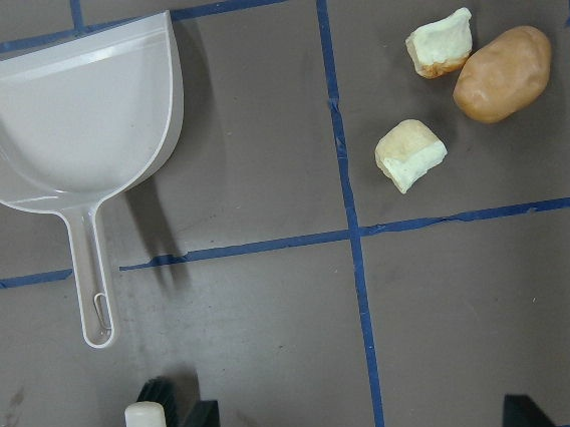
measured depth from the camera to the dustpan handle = 16.5 inches
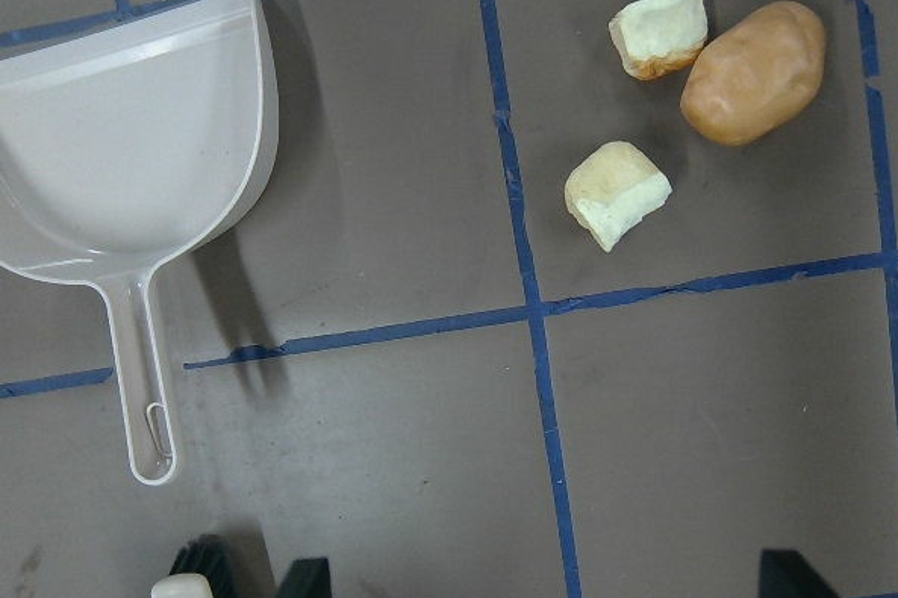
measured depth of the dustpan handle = 16.7 inches
